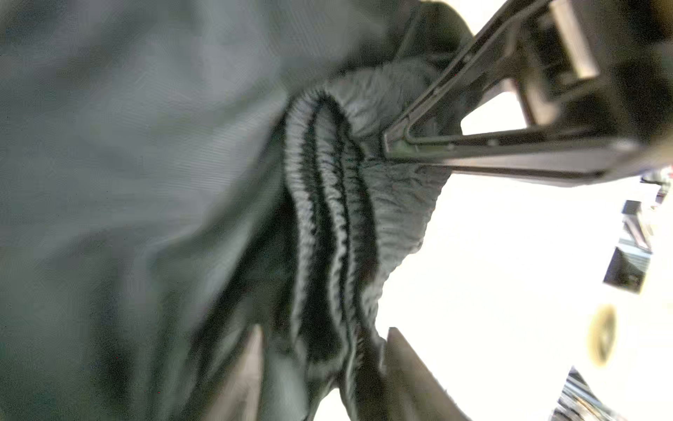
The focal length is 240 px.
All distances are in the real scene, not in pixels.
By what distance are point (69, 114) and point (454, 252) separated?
257mm

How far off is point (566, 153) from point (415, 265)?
0.429ft

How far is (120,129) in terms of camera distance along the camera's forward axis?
77 millimetres

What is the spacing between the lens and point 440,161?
0.367 ft

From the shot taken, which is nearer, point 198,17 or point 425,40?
point 198,17

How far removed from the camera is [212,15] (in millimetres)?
82

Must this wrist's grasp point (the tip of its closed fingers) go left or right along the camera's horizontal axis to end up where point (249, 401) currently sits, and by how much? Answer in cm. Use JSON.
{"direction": "left", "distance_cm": 2.4}

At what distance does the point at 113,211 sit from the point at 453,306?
27.4 cm

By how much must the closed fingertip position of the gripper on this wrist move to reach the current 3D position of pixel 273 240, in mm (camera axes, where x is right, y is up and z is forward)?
(-29, 34, 22)

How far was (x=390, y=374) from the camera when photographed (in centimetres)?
6.7

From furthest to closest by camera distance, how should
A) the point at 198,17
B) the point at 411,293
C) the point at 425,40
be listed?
1. the point at 411,293
2. the point at 425,40
3. the point at 198,17

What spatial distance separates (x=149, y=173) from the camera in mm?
83

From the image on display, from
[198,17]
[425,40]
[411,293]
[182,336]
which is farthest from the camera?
[411,293]

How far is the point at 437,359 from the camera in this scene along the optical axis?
24.7 cm

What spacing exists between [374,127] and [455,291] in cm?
19.6

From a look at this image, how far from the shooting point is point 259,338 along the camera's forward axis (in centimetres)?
7.4

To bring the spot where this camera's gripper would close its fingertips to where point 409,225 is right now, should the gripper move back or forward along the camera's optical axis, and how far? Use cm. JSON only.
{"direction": "forward", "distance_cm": 2.4}

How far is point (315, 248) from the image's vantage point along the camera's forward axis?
4.34 inches

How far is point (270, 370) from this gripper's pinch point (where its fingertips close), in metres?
0.03

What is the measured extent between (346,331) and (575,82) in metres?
0.12

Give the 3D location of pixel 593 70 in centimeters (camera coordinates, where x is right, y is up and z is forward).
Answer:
(9.1, 4.4, 8.1)

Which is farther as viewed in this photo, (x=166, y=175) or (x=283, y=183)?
(x=283, y=183)

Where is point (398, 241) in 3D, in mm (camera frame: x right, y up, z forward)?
(33, -17, 116)

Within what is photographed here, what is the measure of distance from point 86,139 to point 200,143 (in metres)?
0.03

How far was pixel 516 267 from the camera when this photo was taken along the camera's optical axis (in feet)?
0.99

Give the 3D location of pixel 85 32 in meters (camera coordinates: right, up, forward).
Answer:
(-0.073, 0.048, 0.070)
